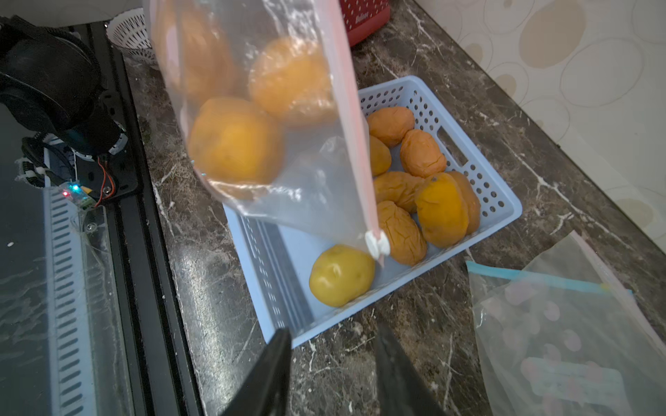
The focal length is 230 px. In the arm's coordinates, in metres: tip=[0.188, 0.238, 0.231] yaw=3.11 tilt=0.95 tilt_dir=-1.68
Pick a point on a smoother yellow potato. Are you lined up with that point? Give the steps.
Smoother yellow potato: pixel (343, 269)
Spot straight below the gripper: (316, 338)
Error right in the image ≈ 0.031 m
Error up in the image ≈ 0.067 m
Image right, in the arm's axes = (cos(yaw), sin(yaw)) = (cos(3.11), sin(3.11)) = (-1.000, 0.032)
Image up, in the arm's axes = (-sin(yaw), cos(yaw)) = (-0.032, -1.000)
Move = error right · image right + error up · image up = 0.031 · (-1.000, 0.032) + 0.067 · (-0.032, -1.000) = (-0.033, -0.066) m
New position = tip + move = (0.188, 0.238) + (-0.033, -0.066) = (0.155, 0.172) m
Distance to move = √((-0.033)² + (-0.066)²) = 0.074 m
Lined up (within 0.02 m)? 0.074 ≥ 0.02, so no
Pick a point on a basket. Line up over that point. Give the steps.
Basket: pixel (278, 252)
Spot straight below the gripper: (316, 338)
Error right in the image ≈ -0.053 m
Error up in the image ≈ 0.098 m
Image right, in the arm's axes = (cos(yaw), sin(yaw)) = (cos(3.11), sin(3.11)) = (-1.000, 0.032)
Image up, in the arm's axes = (-sin(yaw), cos(yaw)) = (-0.032, -1.000)
Move = error right · image right + error up · image up = -0.053 · (-1.000, 0.032) + 0.098 · (-0.032, -1.000) = (0.050, -0.100) m
New position = tip + move = (0.188, 0.238) + (0.050, -0.100) = (0.238, 0.138) m
Distance to move = √(0.050² + (-0.100)²) = 0.112 m
Already lined up (within 0.02 m)? 0.112 ≥ 0.02, so no
